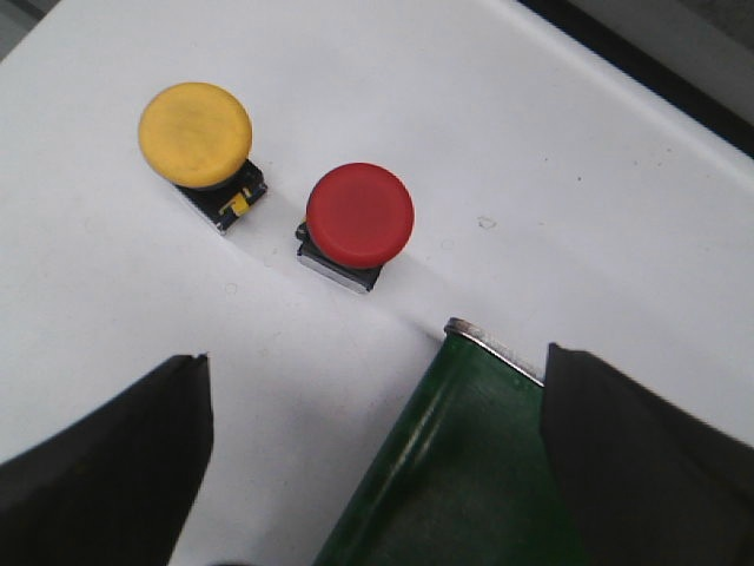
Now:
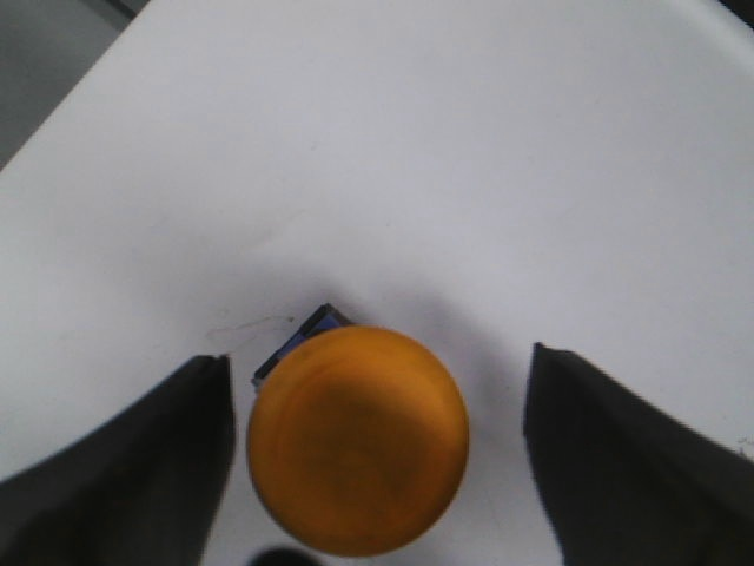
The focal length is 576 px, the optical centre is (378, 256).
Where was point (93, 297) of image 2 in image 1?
[53, 130]
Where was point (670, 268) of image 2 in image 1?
[429, 113]
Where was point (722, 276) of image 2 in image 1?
[464, 117]
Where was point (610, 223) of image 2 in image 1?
[388, 86]
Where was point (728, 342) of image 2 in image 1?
[469, 157]
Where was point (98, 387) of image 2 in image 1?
[56, 182]
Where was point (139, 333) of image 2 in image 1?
[82, 150]
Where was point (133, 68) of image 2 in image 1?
out of view
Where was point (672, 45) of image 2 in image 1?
out of view
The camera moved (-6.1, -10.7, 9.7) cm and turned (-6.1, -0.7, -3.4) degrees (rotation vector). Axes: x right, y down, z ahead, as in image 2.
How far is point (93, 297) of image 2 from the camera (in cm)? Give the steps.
In image 1: (53, 130)
Lens distortion: small
Without the rotation = (53, 130) rotated by (6.1, 0.7, 3.4) degrees = (62, 45)
Shift in y = 45 - 297 = -252 px
Pixels from centre = 45 - 256 = -211 px
Depth = (focal length · move down - pixels from centre · move ahead) / shift = (576 · (-10.7) - (-211) · 9.7) / (-252) = (-6163.2 - (-2046.7)) / (-252) = -4116.5 / (-252) = 16.3 cm
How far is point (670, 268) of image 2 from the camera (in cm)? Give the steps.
In image 1: (429, 113)
Lens distortion: small
Without the rotation = (429, 113) rotated by (6.1, 0.7, 3.4) degrees = (448, 49)
Shift in x = 448 - 670 = -222 px
Pixels from centre = 448 - 378 = 70 px
Depth = (focal length · move right - pixels from centre · move ahead) / shift = (576 · (-6.1) - 70 · 9.7) / (-222) = (-3513.6 - 679) / (-222) = -4192.6 / (-222) = 18.9 cm
